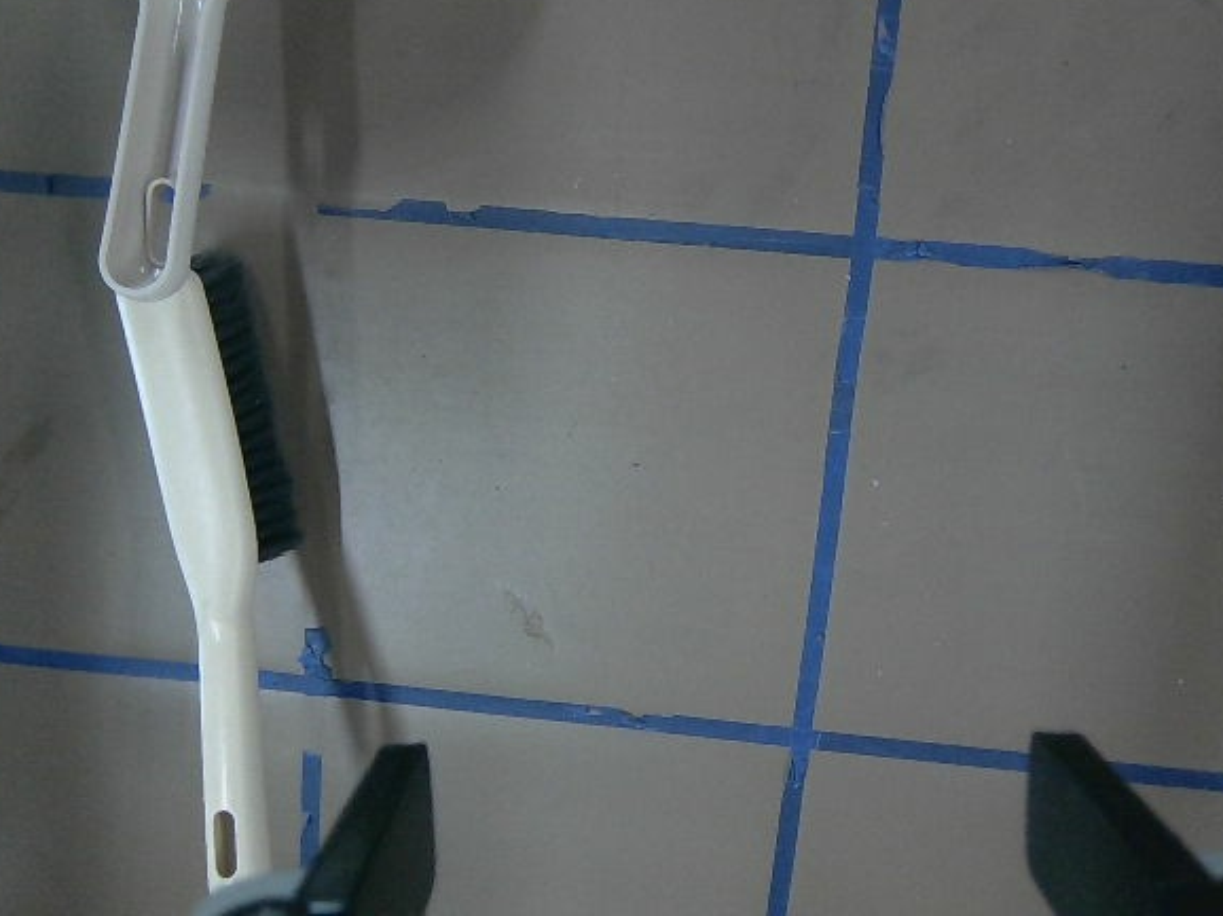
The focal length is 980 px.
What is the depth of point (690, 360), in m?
0.454
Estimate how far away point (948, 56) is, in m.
0.423
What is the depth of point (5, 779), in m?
0.515
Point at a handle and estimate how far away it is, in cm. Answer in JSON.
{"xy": [172, 70], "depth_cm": 38.0}
